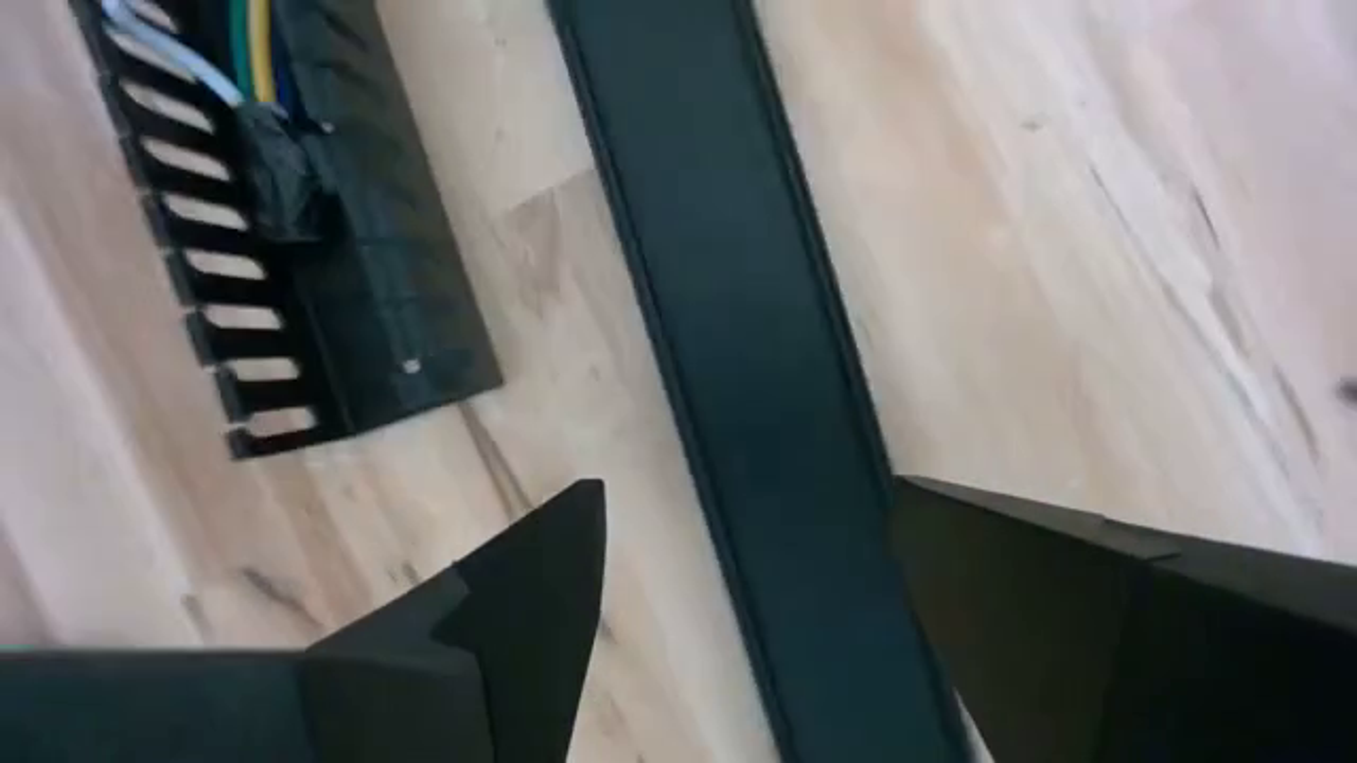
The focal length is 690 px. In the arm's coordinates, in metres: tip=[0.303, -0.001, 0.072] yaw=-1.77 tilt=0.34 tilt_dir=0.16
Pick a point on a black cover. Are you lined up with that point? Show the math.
Black cover: pixel (724, 244)
Going straight down, the gripper lands at: (754, 442)
Error right in the image ≈ -0.009 m
Error up in the image ≈ 0.053 m
Image right, in the arm's axes = (cos(yaw), sin(yaw)) = (cos(-1.77), sin(-1.77)) = (-0.198, -0.980)
Image up, in the arm's axes = (-sin(yaw), cos(yaw)) = (0.980, -0.198)
Move = error right × image right + error up × image up = -0.009 × (-0.198, -0.980) + 0.053 × (0.980, -0.198) = (0.054, -0.002) m
New position = tip + move = (0.303, -0.001) + (0.054, -0.002) = (0.357, -0.003) m
Length of the move = √(0.054² + (-0.002)²) = 0.054 m
Lined up (within 0.02 m)? 0.054 ≥ 0.02, so no
